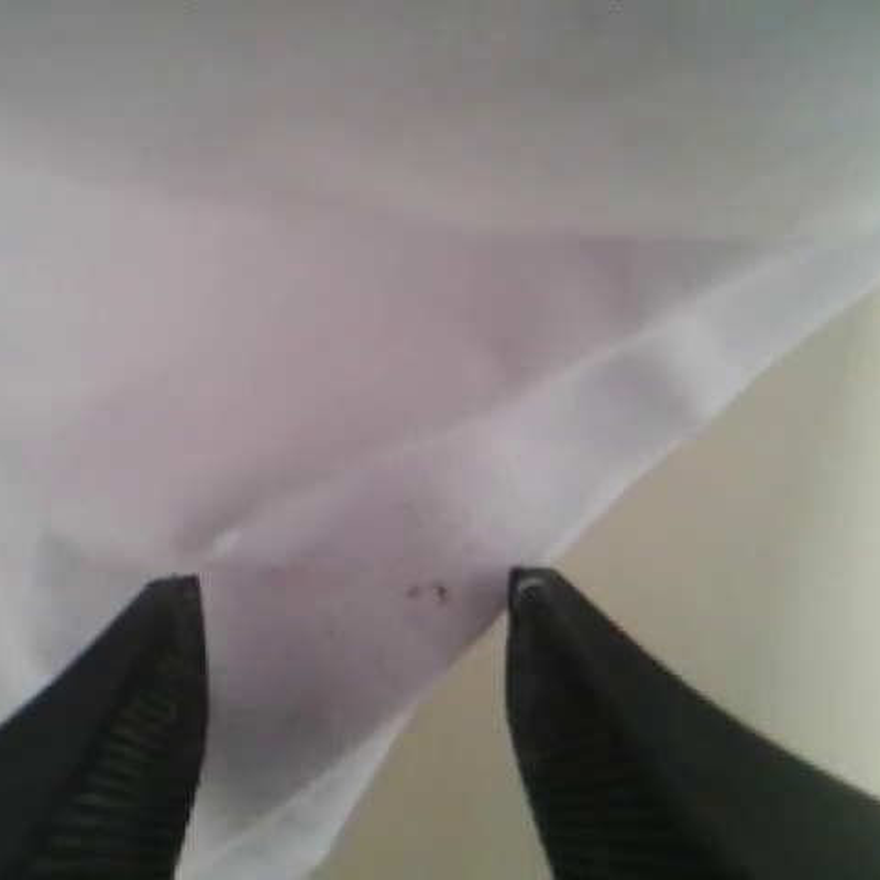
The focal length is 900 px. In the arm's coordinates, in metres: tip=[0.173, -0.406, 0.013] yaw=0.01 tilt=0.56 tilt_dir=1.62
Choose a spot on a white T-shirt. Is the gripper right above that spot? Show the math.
White T-shirt: at (310, 367)
Spot straight below the gripper: (355, 631)
Error right in the image ≈ -0.008 m
Error up in the image ≈ 0.044 m
Image right, in the arm's axes = (cos(yaw), sin(yaw)) = (cos(0.01), sin(0.01)) = (1.000, 0.010)
Image up, in the arm's axes = (-sin(yaw), cos(yaw)) = (-0.010, 1.000)
Move = error right × image right + error up × image up = -0.008 × (1.000, 0.010) + 0.044 × (-0.010, 1.000) = (-0.008, 0.044) m
Target = tip + move = (0.173, -0.406) + (-0.008, 0.044) = (0.165, -0.362) m
Distance to move = √((-0.008)² + 0.044²) = 0.045 m
Lined up (within 0.02 m)? 0.045 ≥ 0.02, so no
